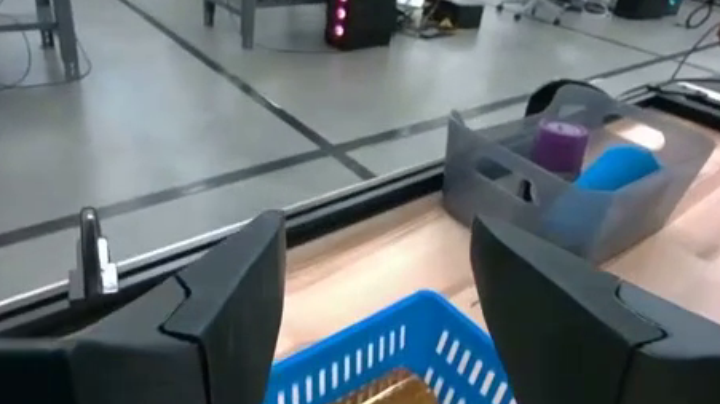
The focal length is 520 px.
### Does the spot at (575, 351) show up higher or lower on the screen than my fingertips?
Lower.

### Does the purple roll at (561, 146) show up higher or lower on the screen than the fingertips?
Higher.

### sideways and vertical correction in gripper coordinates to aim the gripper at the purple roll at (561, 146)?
0.192 m to the right, then 0.093 m down.

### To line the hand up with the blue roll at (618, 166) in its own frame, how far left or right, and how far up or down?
0.199 m to the right, then 0.082 m down.

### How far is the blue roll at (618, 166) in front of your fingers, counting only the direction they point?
0.257 m.

